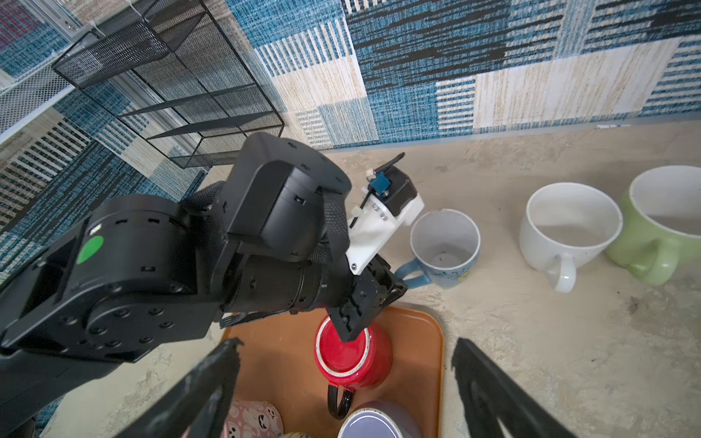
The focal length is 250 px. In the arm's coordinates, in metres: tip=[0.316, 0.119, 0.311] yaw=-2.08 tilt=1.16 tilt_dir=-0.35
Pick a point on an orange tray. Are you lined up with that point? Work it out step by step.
Orange tray: pixel (281, 377)
Spot straight below the gripper: (424, 401)
Gap right in the picture ≈ -0.214 m
Gap up in the picture ≈ 0.034 m
Picture right, in the arm's axes = (cos(yaw), sin(yaw)) = (cos(-2.08), sin(-2.08)) = (-0.487, -0.873)
Picture up, in the arm's axes = (-sin(yaw), cos(yaw)) = (0.873, -0.487)
Move = gap right · picture right + gap up · picture up = -0.214 · (-0.487, -0.873) + 0.034 · (0.873, -0.487) = (0.134, 0.170) m
Target = tip + move = (0.316, 0.119) + (0.134, 0.170) = (0.450, 0.289) m
Length of the move = √(0.134² + 0.170²) = 0.216 m
Lined up (within 0.02 m)? 0.216 ≥ 0.02, so no
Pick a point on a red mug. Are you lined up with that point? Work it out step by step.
Red mug: pixel (354, 364)
Spot straight below the gripper: (424, 401)
Gap right in the picture ≈ -0.064 m
Gap up in the picture ≈ 0.031 m
Picture right, in the arm's axes = (cos(yaw), sin(yaw)) = (cos(-2.08), sin(-2.08)) = (-0.487, -0.873)
Picture up, in the arm's axes = (-sin(yaw), cos(yaw)) = (0.873, -0.487)
Move = gap right · picture right + gap up · picture up = -0.064 · (-0.487, -0.873) + 0.031 · (0.873, -0.487) = (0.058, 0.041) m
Target = tip + move = (0.316, 0.119) + (0.058, 0.041) = (0.374, 0.160) m
Length of the move = √(0.058² + 0.041²) = 0.071 m
Lined up (within 0.02 m)? 0.071 ≥ 0.02, so no
